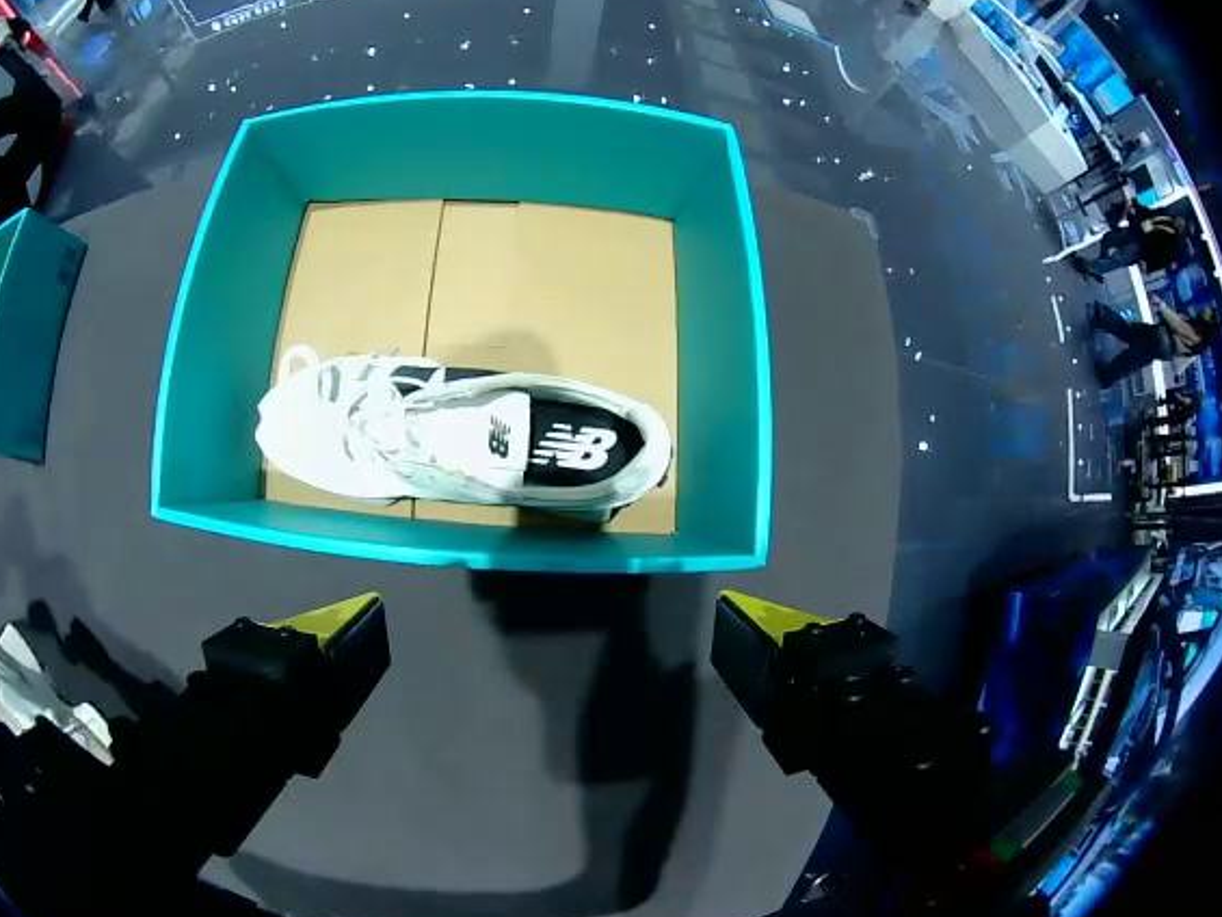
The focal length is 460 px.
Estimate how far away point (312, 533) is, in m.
0.223
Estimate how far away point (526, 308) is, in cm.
37.0
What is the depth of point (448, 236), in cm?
37.1
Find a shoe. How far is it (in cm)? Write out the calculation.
Position in the image: (370, 427)
Edge pixels: (458, 500), (471, 371)
Apparent size = sqrt((471 - 458)**2 + (500 - 371)**2) = 130 px
True size ~ 7.8 cm
Depth = focal length * true size / apparent size = 460 * 7.8 / 130 = 27.6 cm
